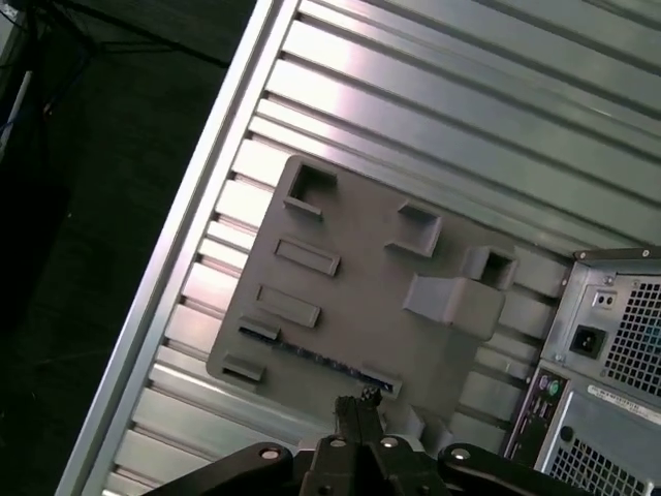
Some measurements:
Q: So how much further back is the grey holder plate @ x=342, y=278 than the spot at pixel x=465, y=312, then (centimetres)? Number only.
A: 13.6
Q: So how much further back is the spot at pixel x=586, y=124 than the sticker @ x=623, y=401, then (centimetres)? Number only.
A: 12.0
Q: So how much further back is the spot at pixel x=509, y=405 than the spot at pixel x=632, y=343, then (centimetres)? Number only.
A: 8.1
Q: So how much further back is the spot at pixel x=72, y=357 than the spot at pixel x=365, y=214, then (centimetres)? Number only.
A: 76.5
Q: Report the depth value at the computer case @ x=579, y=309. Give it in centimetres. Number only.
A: 35.1
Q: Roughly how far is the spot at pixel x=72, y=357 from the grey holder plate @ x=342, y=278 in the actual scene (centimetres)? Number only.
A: 108.7
